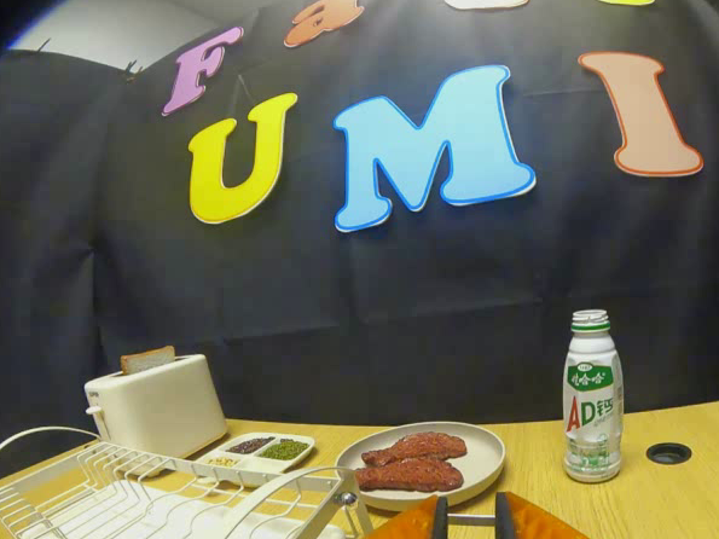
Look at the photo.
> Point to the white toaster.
(157, 405)
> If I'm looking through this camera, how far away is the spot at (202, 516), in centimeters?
32.3
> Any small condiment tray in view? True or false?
True.
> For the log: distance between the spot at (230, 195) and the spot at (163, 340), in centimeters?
40.8
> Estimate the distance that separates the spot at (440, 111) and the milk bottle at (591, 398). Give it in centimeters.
56.6
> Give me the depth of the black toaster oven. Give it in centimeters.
Not visible.
